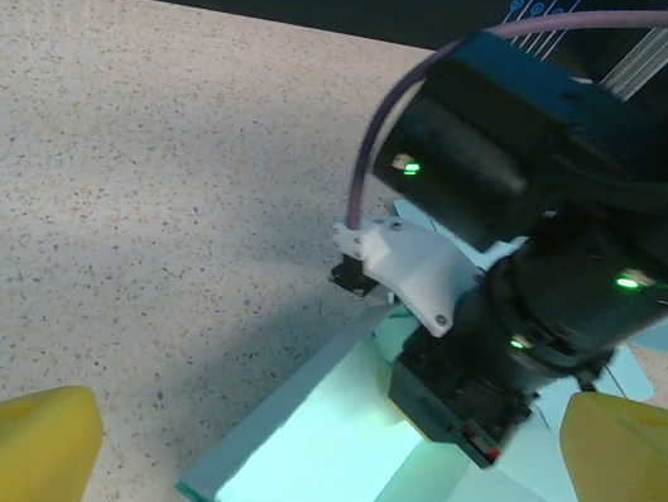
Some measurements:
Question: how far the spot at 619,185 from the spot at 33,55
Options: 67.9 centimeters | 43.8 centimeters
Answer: 43.8 centimeters

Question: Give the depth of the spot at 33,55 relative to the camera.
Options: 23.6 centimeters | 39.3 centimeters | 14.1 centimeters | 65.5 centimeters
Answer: 39.3 centimeters

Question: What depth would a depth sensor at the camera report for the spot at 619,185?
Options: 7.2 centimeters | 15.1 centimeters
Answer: 15.1 centimeters

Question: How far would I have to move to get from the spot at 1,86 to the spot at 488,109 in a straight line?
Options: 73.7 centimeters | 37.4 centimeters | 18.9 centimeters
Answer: 37.4 centimeters

